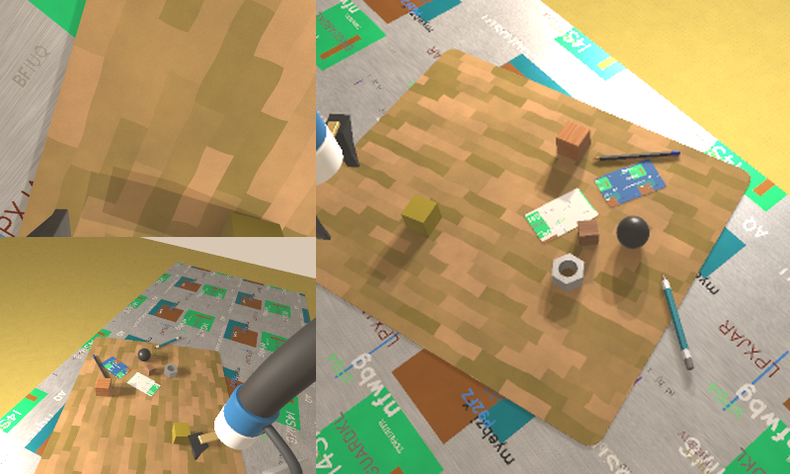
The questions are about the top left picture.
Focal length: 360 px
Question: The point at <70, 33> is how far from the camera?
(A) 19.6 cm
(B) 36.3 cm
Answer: A

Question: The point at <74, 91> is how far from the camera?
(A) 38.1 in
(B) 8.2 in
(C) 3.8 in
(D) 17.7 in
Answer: B

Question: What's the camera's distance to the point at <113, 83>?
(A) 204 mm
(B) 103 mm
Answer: A

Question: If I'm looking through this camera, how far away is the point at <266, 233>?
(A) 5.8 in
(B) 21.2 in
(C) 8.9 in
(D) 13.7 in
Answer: C

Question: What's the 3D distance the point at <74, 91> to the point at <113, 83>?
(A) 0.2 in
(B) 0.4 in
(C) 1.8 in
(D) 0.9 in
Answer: D

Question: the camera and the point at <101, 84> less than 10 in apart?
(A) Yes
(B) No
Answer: A

